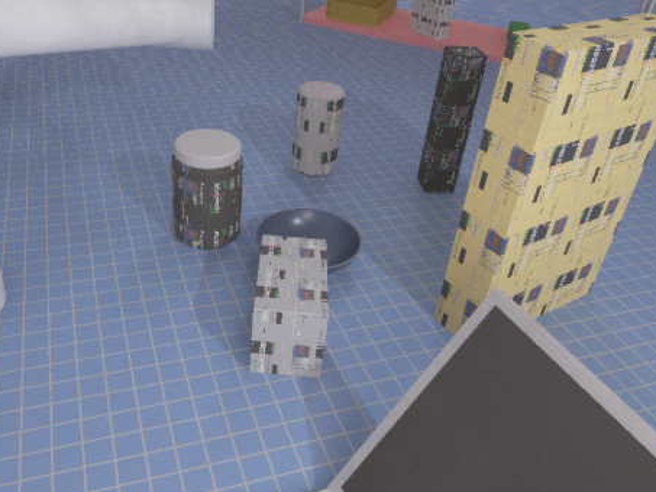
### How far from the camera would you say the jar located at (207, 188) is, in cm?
67.2

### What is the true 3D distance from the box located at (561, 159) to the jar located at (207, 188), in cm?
35.2

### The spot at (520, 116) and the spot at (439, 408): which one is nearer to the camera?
spot at (439, 408)

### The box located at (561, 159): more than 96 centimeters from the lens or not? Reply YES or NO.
NO

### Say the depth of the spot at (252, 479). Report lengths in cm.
48.9

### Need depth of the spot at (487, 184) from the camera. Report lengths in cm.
56.2

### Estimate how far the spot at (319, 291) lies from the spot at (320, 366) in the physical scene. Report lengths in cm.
7.0

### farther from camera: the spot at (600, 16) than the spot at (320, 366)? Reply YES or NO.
YES

